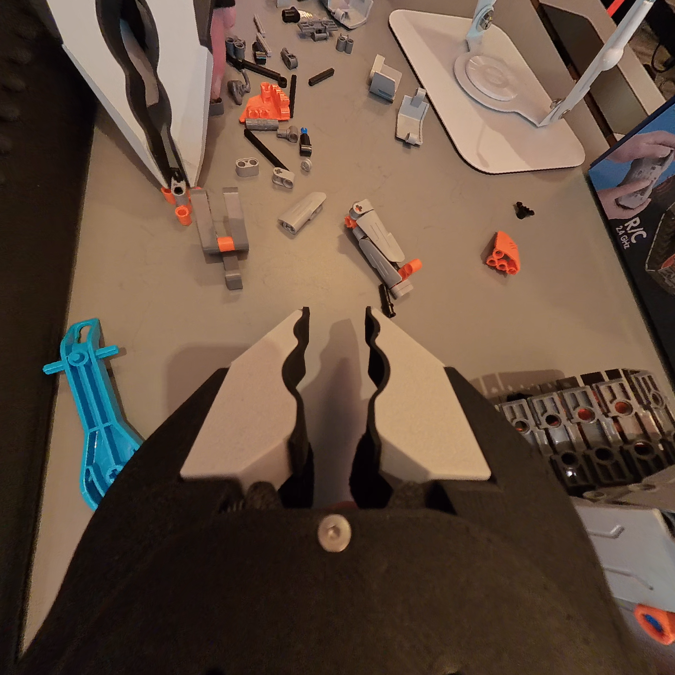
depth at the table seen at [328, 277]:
18.9 centimeters
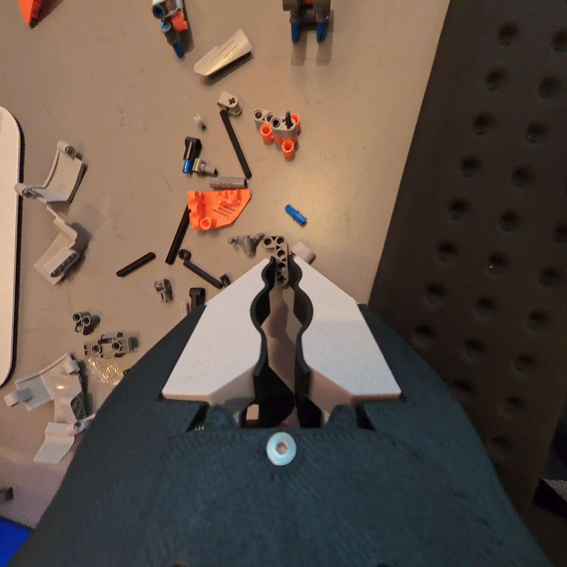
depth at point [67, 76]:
17.9 centimeters
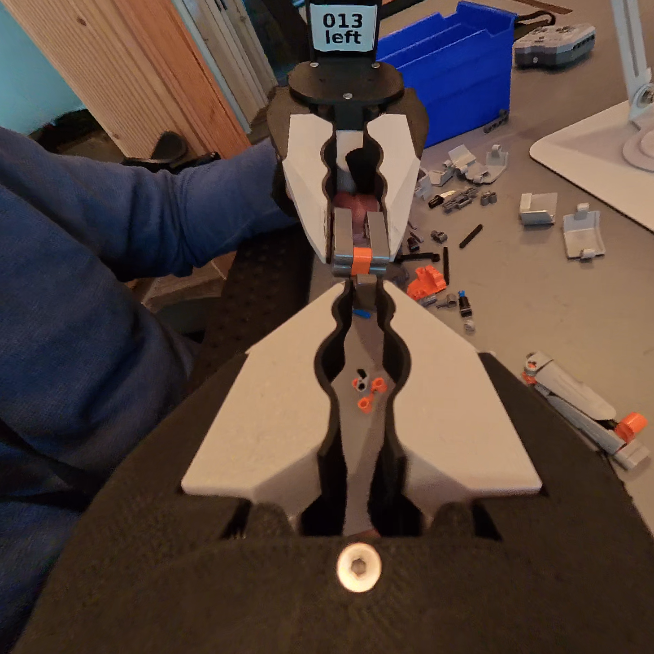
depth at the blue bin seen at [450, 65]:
38.7 centimeters
